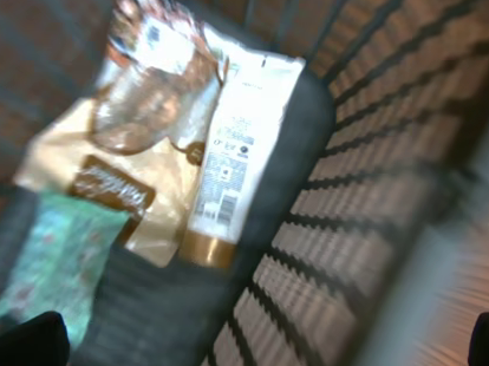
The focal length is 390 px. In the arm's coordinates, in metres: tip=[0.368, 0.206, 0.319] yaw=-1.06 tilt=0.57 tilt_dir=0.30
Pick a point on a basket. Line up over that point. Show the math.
Basket: pixel (207, 339)
Where the gripper would land: (222, 263)
Error right in the image ≈ -0.013 m
Error up in the image ≈ -0.074 m
Image right, in the arm's axes = (cos(yaw), sin(yaw)) = (cos(-1.06), sin(-1.06)) = (0.489, -0.872)
Image up, in the arm's axes = (-sin(yaw), cos(yaw)) = (0.872, 0.489)
Move = error right × image right + error up × image up = -0.013 × (0.489, -0.872) + (-0.074) × (0.872, 0.489) = (-0.071, -0.025) m
Goal = tip + move = (0.368, 0.206) + (-0.071, -0.025) = (0.297, 0.181) m
Length of the move = √((-0.071)² + (-0.025)²) = 0.075 m
Lined up before moving (within 0.02 m)? 0.075 ≥ 0.02, so no
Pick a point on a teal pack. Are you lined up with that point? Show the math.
Teal pack: pixel (57, 269)
Where the gripper would land: (222, 263)
Error right in the image ≈ -0.148 m
Error up in the image ≈ -0.006 m
Image right, in the arm's axes = (cos(yaw), sin(yaw)) = (cos(-1.06), sin(-1.06)) = (0.489, -0.872)
Image up, in the arm's axes = (-sin(yaw), cos(yaw)) = (0.872, 0.489)
Move = error right × image right + error up × image up = -0.148 × (0.489, -0.872) + (-0.006) × (0.872, 0.489) = (-0.078, 0.126) m
Goal = tip + move = (0.368, 0.206) + (-0.078, 0.126) = (0.290, 0.332) m
Length of the move = √((-0.078)² + 0.126²) = 0.148 m
Lined up (within 0.02 m)? 0.148 ≥ 0.02, so no
